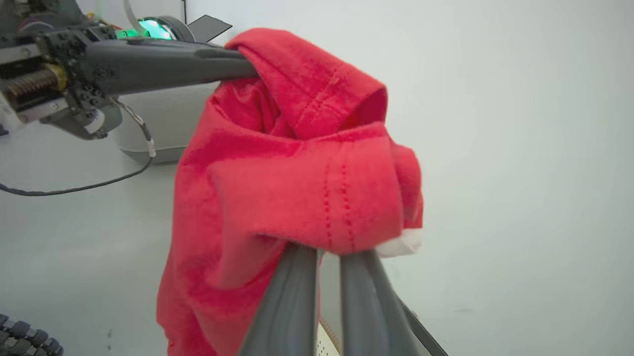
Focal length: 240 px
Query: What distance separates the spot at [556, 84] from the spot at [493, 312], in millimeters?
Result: Roughly 397 millimeters.
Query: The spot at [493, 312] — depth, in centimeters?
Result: Somewhere near 43.8 centimeters.
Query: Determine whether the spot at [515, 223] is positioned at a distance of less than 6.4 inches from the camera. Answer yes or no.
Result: No.
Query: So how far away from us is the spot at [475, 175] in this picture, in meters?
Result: The spot at [475, 175] sits about 0.457 meters away.
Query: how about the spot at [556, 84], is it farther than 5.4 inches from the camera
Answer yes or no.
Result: Yes.
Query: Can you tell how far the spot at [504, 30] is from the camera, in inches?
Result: Roughly 15.2 inches.
